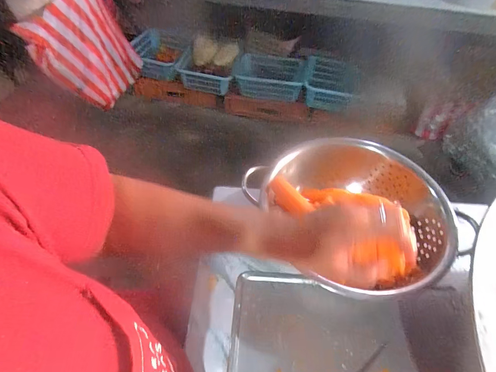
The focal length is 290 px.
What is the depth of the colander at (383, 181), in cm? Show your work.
Opposite edges: (301, 143), (426, 288)
Actual span ~ 29.2 cm
Apparent span = sqrt((426 - 301)**2 + (288 - 143)**2) = 191 px
Depth = focal length * actual span / apparent span = 290 * 29.2 / 191 = 44.3 cm
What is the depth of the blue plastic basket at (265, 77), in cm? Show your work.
Opposite edges: (234, 74), (303, 81)
Actual span ~ 39.7 cm
Apparent span = sqrt((303 - 234)**2 + (81 - 74)**2) = 69 px
Depth = focal length * actual span / apparent span = 290 * 39.7 / 69 = 166.9 cm
